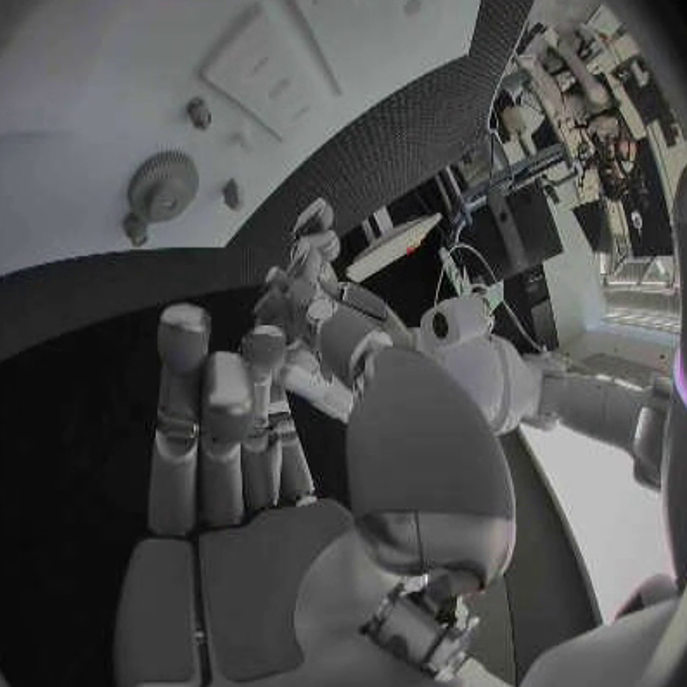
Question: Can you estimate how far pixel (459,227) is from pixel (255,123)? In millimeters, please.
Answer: 1097 mm

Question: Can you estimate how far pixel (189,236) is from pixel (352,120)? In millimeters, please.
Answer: 218 mm

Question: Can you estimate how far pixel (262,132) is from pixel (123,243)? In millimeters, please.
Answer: 157 mm

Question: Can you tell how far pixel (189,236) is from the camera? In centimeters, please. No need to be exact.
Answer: 23 cm

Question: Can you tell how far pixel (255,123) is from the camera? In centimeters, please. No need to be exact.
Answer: 16 cm

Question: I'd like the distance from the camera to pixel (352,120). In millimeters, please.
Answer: 223 mm

